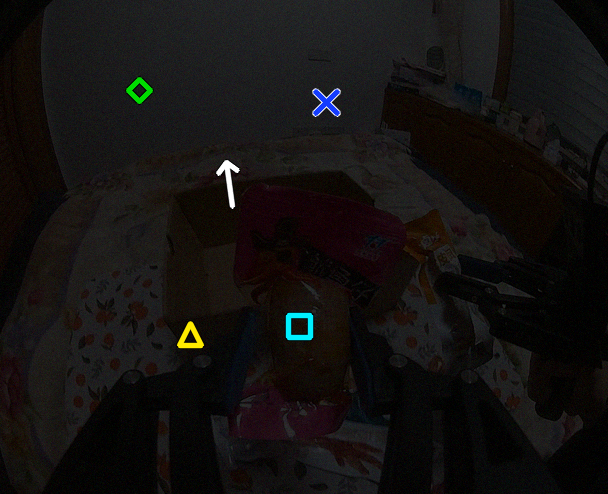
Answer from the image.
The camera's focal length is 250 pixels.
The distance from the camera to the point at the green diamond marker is 106.1 cm.
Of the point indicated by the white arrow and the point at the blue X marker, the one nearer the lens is the point indicated by the white arrow.
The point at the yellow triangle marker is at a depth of 21.7 cm.
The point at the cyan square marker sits 9.4 cm from the camera.
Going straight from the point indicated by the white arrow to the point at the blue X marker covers 122.4 cm.
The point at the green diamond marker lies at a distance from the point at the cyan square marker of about 175.2 cm.
